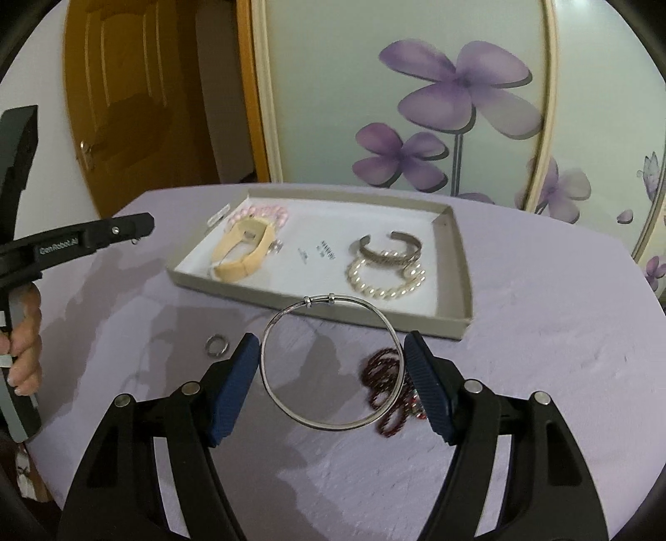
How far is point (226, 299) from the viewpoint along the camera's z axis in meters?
0.23

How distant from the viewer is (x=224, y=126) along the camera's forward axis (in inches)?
70.39

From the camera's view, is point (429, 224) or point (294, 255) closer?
point (294, 255)

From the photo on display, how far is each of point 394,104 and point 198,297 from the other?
2.117 feet

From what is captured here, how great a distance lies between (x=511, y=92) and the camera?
0.43m

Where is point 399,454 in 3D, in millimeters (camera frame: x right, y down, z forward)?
(41, 114, 124)

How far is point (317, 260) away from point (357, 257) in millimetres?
41

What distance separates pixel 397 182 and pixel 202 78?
5.720ft

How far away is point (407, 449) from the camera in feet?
0.41

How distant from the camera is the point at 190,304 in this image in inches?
8.93

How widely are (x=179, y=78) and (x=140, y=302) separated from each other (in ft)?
5.68

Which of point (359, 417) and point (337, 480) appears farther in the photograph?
point (359, 417)

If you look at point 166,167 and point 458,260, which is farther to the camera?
point 166,167

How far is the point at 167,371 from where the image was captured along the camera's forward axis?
0.557 ft

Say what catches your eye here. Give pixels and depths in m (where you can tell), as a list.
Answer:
- pearl bracelet [385,282]
- silver cuff [389,249]
- thin silver bangle [328,424]
- beige watch strap [241,258]
- silver ring [216,345]
- grey tray [461,266]: 0.221 m

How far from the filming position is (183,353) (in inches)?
7.29

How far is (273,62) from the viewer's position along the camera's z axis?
21.15 inches

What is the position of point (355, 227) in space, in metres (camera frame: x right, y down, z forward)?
(0.028, -0.052, 0.311)
